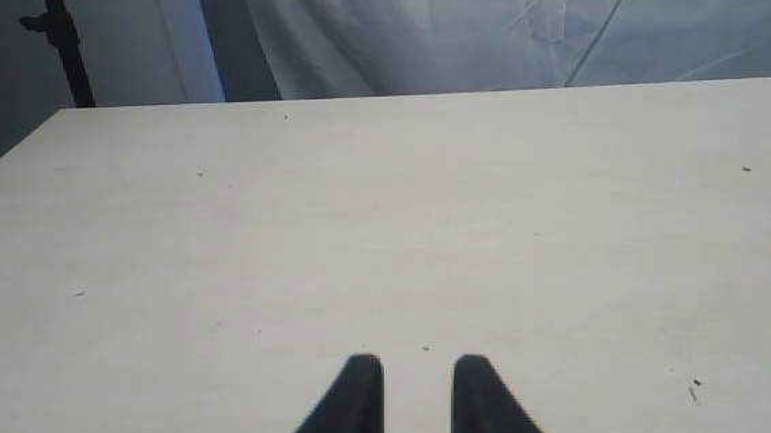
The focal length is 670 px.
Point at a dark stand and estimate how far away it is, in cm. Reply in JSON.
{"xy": [52, 23], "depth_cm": 69.8}
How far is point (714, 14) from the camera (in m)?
0.705
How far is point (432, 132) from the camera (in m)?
0.576
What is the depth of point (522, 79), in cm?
74.0
